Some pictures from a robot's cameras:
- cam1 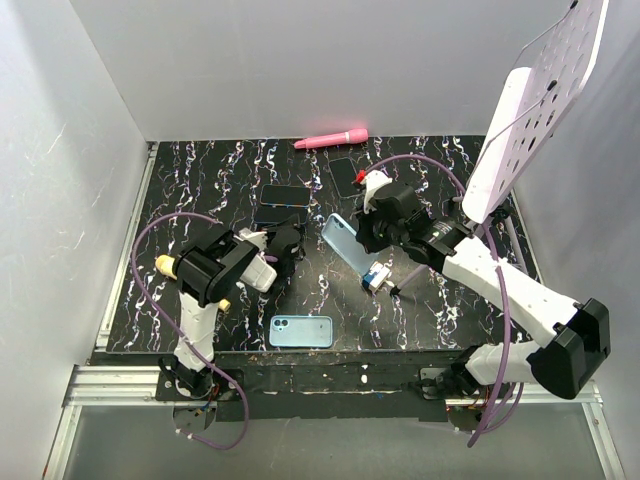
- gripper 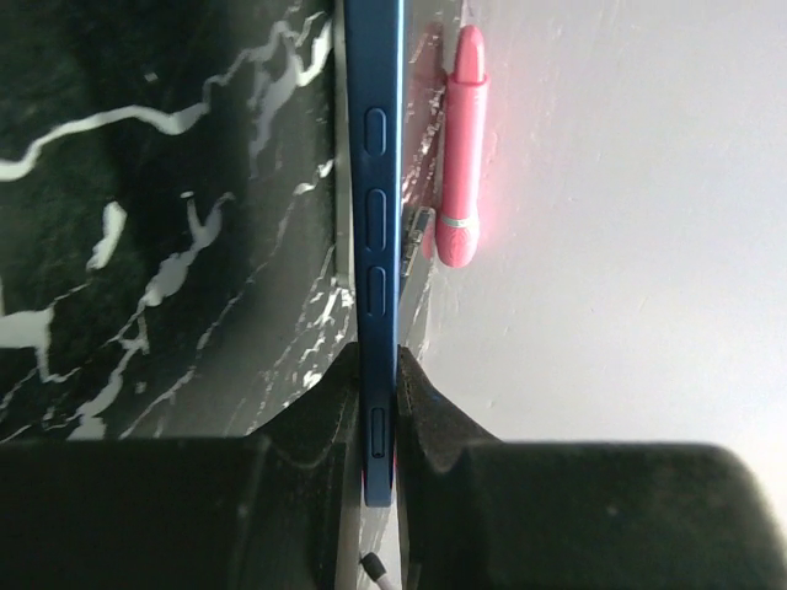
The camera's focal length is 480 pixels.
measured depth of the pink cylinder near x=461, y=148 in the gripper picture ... 400 millimeters.
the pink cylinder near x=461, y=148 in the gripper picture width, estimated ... 33 millimeters.
